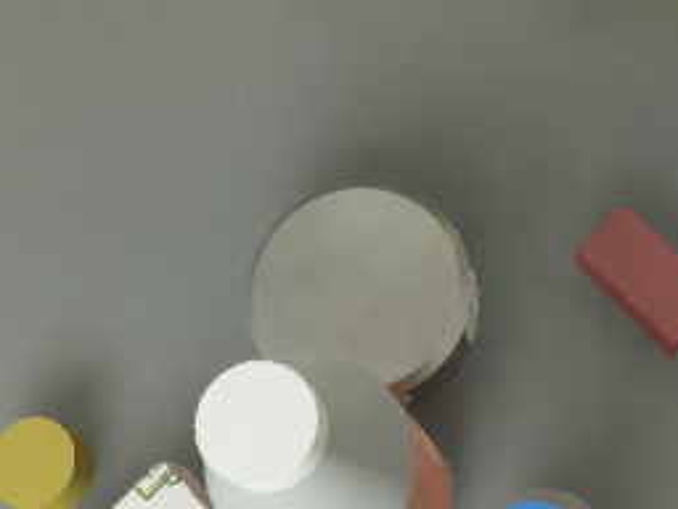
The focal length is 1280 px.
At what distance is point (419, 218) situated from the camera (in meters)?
0.48

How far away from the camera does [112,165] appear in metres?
0.55

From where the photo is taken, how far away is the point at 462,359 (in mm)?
484

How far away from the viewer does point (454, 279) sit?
466 millimetres

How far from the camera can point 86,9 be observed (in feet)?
1.87

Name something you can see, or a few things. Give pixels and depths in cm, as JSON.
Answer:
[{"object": "can", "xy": [366, 287], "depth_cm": 47.2}, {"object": "bottle", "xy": [324, 467], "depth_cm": 33.1}, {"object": "block", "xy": [650, 279], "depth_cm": 46.4}]

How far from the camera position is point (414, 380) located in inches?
18.15
